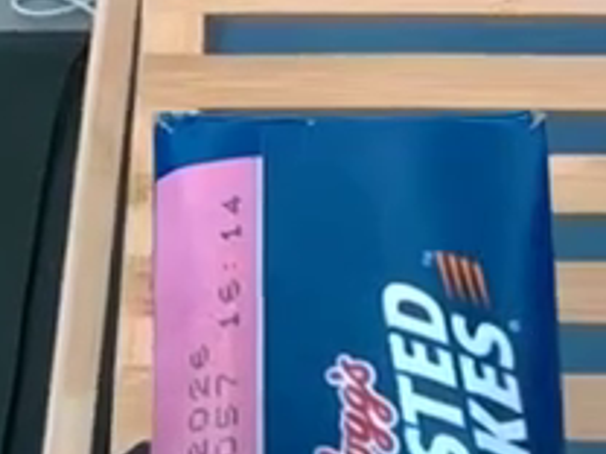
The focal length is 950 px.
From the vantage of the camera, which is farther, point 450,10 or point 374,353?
point 450,10

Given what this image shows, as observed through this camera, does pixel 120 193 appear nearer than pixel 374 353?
No

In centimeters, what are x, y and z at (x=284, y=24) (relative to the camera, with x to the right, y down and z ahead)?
(-0.5, -5.1, 24.7)

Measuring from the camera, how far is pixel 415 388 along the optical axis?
86 mm

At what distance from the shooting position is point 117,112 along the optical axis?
243 mm

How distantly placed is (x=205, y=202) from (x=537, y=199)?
34 millimetres

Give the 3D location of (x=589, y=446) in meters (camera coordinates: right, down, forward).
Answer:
(0.064, 0.050, 0.211)

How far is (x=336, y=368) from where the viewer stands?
8.7 centimetres

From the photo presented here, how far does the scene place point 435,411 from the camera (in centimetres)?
8.6

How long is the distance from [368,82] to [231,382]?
16.0 centimetres

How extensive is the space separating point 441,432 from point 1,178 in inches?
28.33

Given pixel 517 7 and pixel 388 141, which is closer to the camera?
pixel 388 141

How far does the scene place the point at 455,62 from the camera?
24.0 centimetres

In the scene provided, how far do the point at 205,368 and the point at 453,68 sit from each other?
0.544ft

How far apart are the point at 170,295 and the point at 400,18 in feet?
0.552

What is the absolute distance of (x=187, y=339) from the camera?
9.1 cm

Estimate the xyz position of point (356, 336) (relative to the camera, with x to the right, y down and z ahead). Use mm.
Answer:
(5, 10, 88)

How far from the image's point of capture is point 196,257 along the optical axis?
9.3 cm

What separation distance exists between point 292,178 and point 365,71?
151 millimetres

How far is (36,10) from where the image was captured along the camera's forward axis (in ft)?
4.504

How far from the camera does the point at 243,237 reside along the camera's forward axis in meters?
0.091
